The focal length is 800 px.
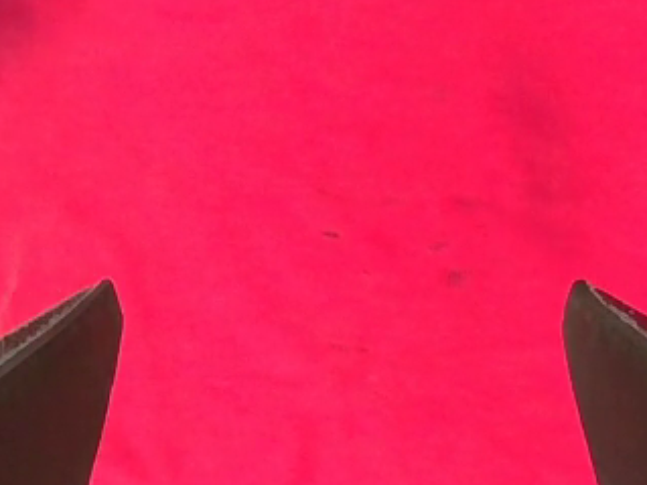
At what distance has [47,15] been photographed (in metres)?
0.36

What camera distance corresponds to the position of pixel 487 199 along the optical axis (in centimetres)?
30.9

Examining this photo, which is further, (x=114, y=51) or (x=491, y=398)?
(x=114, y=51)

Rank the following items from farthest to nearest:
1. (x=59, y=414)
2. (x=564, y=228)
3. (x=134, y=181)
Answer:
1. (x=134, y=181)
2. (x=564, y=228)
3. (x=59, y=414)

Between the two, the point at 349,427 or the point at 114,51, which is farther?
the point at 114,51

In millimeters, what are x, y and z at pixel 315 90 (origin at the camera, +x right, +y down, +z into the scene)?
(-3, -63, 327)

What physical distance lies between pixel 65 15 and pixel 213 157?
99mm

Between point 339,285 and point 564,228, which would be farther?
point 339,285

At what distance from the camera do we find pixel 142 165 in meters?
0.35

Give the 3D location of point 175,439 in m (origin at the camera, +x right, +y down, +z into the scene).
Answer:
(-0.063, 0.084, 0.346)

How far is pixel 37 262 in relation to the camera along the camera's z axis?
36.4 cm

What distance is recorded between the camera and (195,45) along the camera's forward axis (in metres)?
0.34

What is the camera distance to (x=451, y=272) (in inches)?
12.34

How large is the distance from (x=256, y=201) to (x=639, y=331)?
234mm

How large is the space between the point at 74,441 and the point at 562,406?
0.724ft

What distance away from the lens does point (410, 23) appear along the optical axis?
1.036 ft

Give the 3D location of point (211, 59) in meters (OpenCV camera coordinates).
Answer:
(-0.048, -0.079, 0.339)

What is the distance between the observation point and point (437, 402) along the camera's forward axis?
0.32 metres

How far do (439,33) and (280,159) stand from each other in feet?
0.27

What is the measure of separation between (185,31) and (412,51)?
100mm

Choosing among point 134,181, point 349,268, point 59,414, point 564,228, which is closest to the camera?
point 59,414

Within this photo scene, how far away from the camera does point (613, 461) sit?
4.92 inches

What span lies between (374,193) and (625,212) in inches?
3.84
